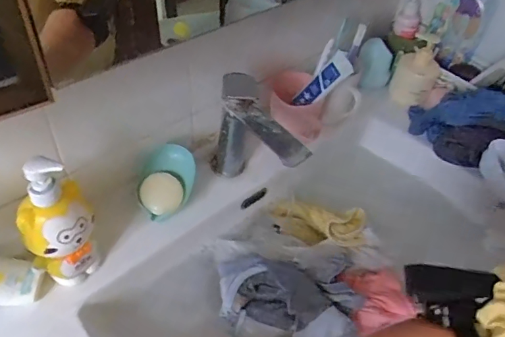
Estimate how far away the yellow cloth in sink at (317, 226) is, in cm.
72.1
